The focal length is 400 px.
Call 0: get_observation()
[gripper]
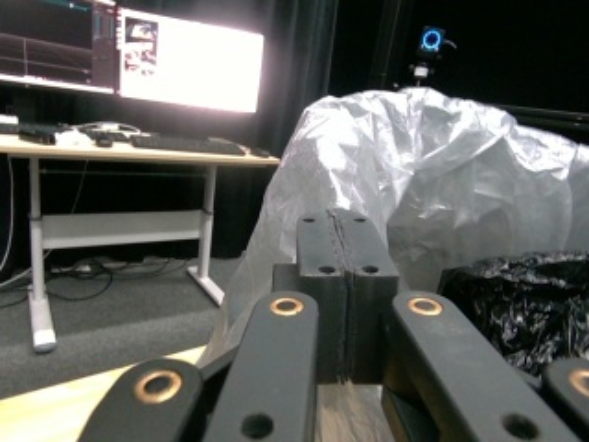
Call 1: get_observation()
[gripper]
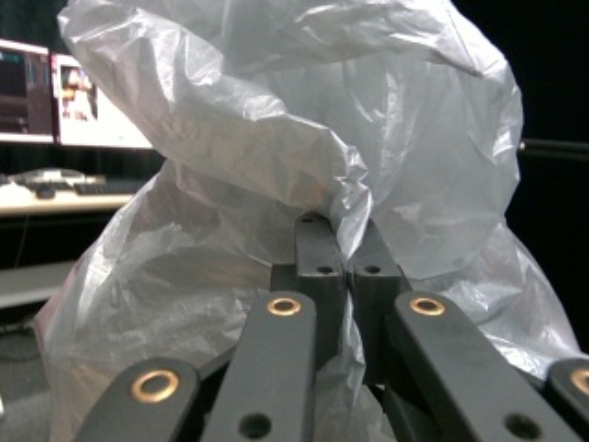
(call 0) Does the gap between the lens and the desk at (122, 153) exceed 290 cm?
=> no
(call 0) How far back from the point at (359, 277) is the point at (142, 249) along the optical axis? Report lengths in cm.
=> 209 cm
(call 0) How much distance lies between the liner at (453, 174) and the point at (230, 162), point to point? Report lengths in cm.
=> 142 cm
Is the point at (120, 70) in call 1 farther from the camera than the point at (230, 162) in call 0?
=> no
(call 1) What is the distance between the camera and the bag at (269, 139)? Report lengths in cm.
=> 10 cm
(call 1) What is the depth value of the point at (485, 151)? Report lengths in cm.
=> 13 cm
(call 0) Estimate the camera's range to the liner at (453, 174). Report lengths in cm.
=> 24 cm
